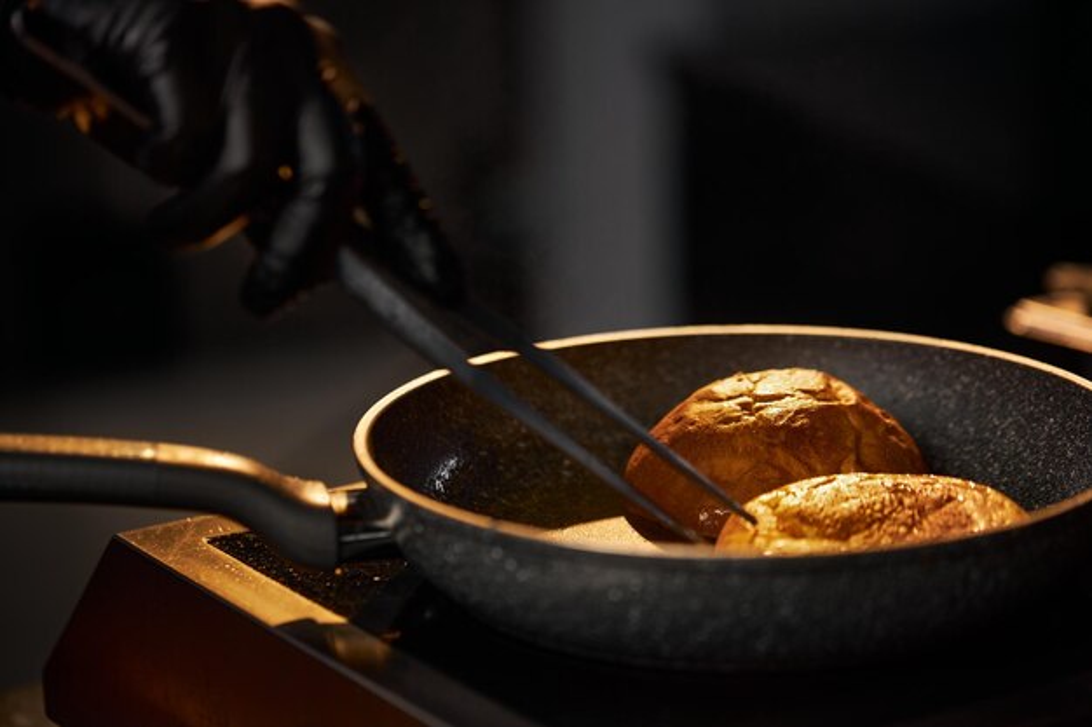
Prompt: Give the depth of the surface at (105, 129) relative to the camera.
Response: 715 mm.

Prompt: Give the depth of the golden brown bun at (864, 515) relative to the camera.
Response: 739 mm.

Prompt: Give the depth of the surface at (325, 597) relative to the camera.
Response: 789 mm.

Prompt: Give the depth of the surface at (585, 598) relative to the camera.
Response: 695 mm.

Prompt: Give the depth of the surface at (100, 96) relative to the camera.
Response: 699 mm.

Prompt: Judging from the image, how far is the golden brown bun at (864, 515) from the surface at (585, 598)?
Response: 98 mm.

